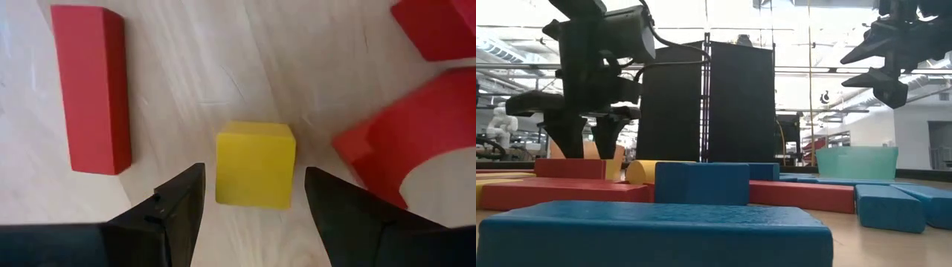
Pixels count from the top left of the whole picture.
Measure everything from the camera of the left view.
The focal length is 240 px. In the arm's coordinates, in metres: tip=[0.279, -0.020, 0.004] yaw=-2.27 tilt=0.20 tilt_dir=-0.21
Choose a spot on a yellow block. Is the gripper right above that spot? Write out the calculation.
Yellow block: at (254, 163)
Spot straight below the gripper: (262, 178)
Gap right in the picture ~ -0.002 m
Gap up in the picture ~ 0.012 m
Picture right, in the arm's axes = (cos(yaw), sin(yaw)) = (cos(-2.27), sin(-2.27)) = (-0.644, -0.765)
Picture up, in the arm's axes = (-sin(yaw), cos(yaw)) = (0.765, -0.644)
Move = gap right * picture right + gap up * picture up = -0.002 * (-0.644, -0.765) + 0.012 * (0.765, -0.644) = (0.010, -0.006) m
Goal = tip + move = (0.279, -0.020) + (0.010, -0.006) = (0.289, -0.026) m
Length of the move = sqrt(0.010**2 + (-0.006)**2) = 0.012 m
Lined up (within 0.02 m)? 0.012 < 0.02, so yes
